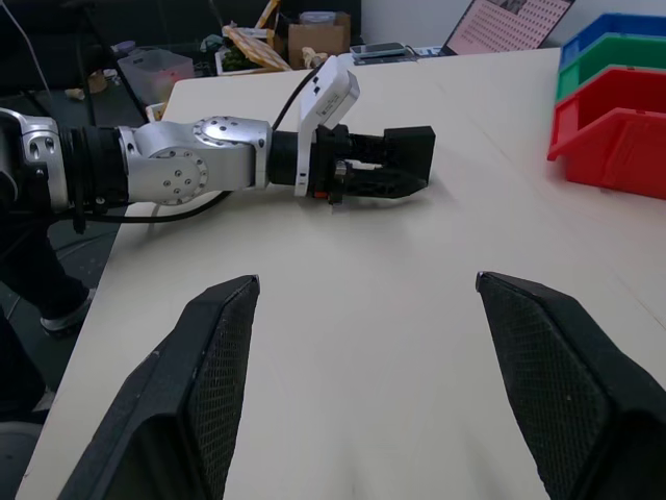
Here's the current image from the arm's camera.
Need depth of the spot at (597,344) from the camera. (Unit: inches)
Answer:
~3 inches.
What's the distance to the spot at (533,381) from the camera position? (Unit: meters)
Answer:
~0.08 meters.
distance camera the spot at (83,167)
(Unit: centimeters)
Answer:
~30 centimeters.
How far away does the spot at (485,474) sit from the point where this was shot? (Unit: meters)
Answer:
~0.21 meters.
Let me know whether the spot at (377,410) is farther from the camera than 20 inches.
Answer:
No.
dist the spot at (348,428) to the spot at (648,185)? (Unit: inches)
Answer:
~14 inches.
